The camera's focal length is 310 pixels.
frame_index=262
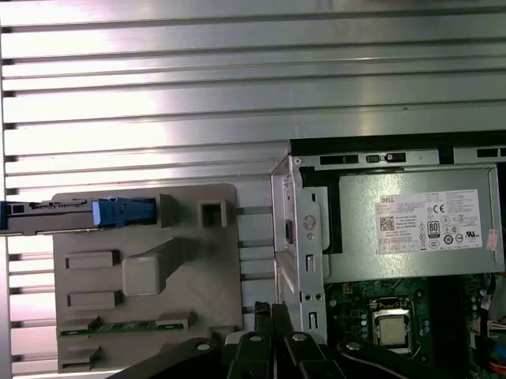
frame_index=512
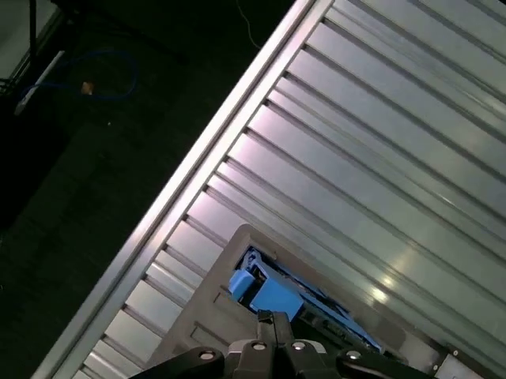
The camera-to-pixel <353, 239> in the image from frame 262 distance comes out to 8.7 inches.
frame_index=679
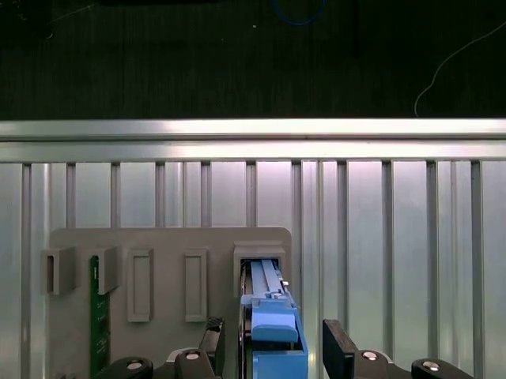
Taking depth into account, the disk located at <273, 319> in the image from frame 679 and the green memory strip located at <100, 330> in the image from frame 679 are 7.6 inches apart.
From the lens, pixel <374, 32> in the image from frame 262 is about 15.4 inches away.
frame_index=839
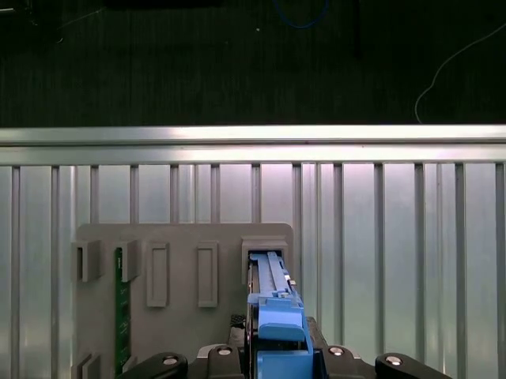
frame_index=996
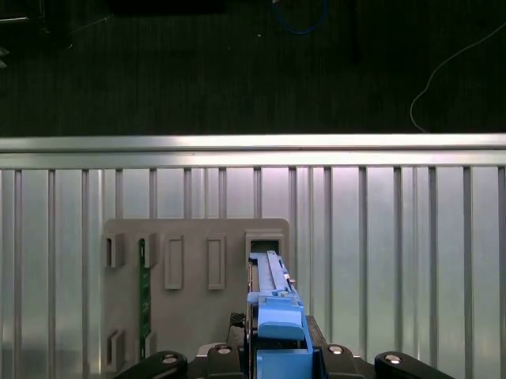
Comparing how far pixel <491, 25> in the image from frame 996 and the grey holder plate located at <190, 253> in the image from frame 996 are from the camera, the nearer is the grey holder plate located at <190, 253> in the image from frame 996.
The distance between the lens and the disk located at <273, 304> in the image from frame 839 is 5.2 inches.
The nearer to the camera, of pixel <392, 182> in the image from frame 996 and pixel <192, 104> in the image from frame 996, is pixel <392, 182> in the image from frame 996.
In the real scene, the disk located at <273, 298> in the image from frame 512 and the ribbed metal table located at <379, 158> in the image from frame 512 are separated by 9.2 inches, point to point.
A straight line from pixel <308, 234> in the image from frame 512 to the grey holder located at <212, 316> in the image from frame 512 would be 5.4 inches long.
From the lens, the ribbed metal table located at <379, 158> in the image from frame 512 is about 13.9 inches away.
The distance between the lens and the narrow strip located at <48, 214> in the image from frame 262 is 8.7 inches.
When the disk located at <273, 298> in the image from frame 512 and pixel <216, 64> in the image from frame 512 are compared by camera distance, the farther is pixel <216, 64> in the image from frame 512.
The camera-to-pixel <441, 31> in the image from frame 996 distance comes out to 46.0 inches.
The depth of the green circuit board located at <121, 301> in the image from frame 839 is 11.0 inches.
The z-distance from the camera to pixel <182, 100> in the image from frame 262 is 15.0 inches.
